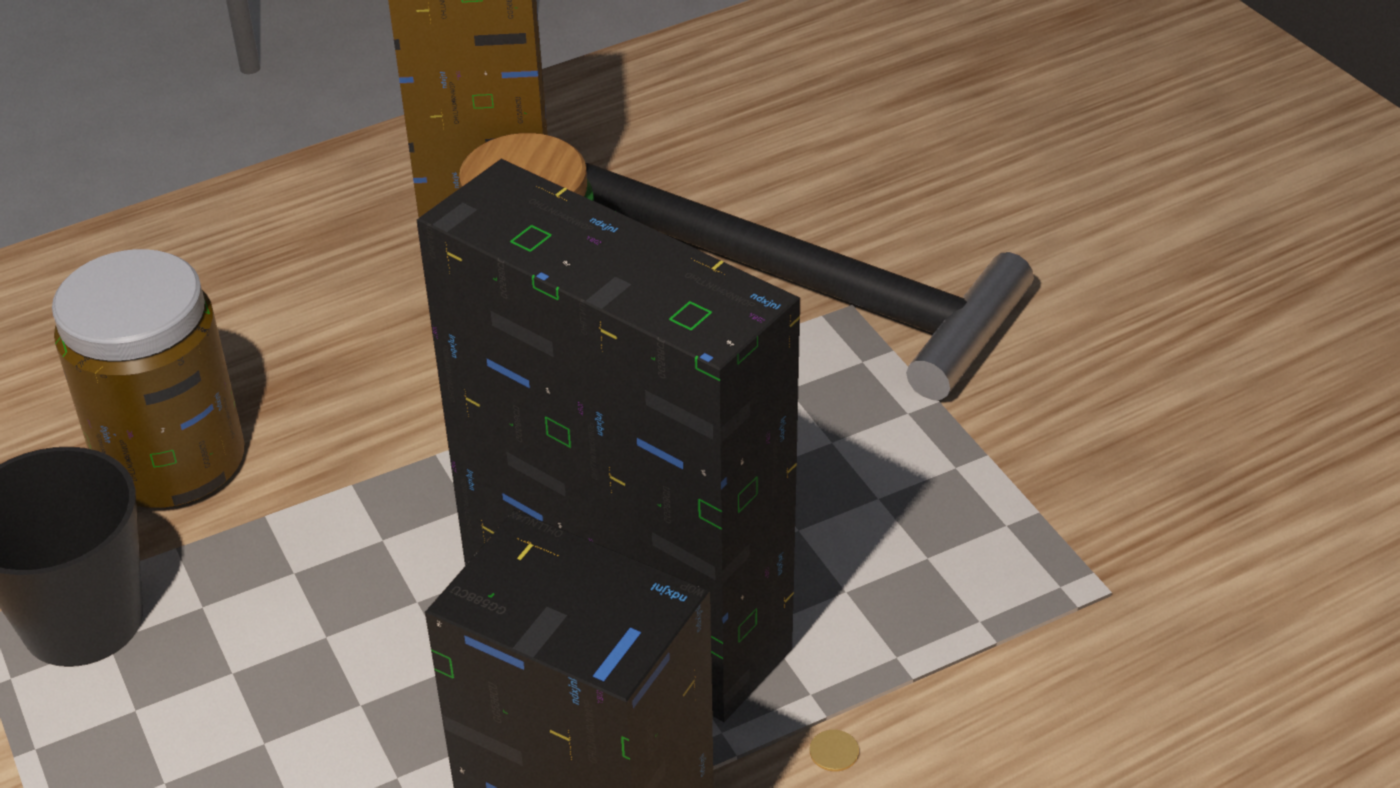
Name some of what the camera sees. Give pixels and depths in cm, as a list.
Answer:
- coin [834,750]: 94.6 cm
- hammer [838,276]: 116.8 cm

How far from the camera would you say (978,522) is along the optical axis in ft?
3.45

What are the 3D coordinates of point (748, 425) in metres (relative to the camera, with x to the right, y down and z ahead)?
(0.020, 0.013, 0.846)

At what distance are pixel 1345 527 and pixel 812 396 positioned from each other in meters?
0.29

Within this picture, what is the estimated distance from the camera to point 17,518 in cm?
99.3

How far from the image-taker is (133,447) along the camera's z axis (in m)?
1.03

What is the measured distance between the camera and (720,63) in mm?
1374

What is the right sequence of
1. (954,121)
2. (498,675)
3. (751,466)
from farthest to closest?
(954,121), (751,466), (498,675)

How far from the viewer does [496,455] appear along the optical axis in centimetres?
94.9

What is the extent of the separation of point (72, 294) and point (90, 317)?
0.02 meters

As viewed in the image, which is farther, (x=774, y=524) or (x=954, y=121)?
(x=954, y=121)

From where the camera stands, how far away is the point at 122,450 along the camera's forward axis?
1037mm

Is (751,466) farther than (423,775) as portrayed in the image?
No

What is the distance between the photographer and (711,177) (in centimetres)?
128.0

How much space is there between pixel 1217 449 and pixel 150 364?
0.56m

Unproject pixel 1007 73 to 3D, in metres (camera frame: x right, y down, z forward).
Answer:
(0.207, -0.216, 1.360)

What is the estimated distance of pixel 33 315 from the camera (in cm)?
119.1

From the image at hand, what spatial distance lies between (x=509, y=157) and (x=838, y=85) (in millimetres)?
324
